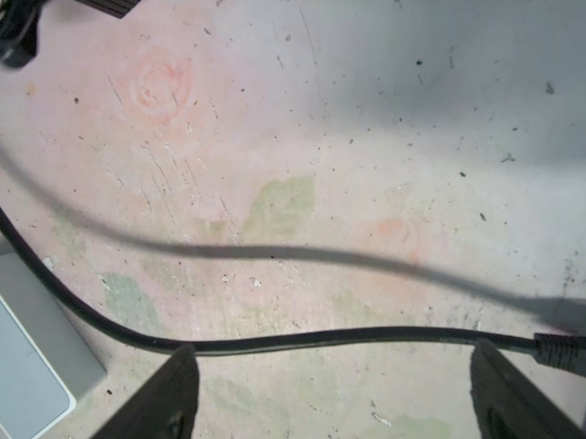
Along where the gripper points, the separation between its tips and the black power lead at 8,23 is 13.6 cm.
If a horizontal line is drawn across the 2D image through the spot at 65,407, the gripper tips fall above it.
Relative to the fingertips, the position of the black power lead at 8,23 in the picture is higher.
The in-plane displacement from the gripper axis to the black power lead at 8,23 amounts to 17.4 cm left and 7.5 cm up.
